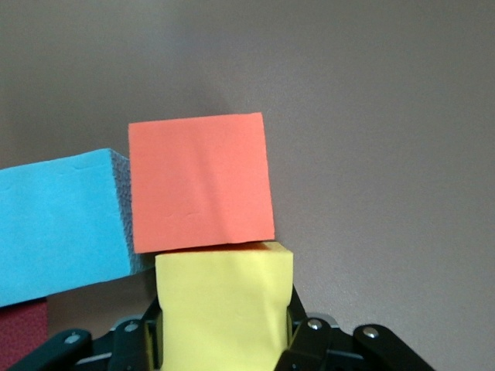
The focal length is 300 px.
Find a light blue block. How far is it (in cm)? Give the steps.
Pixel: (66, 216)
Endpoints: (49, 161), (75, 287)
Size in pixels = √((75 - 49)² + (287 - 161)²) = 129 px
Actual size ≈ 5.8 cm
Distance from the camera = focal length × actual size / size in pixels = 300 × 5.8 / 129 = 13.5 cm
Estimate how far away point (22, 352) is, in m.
0.164
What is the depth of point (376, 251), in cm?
19.1
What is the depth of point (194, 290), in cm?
12.8
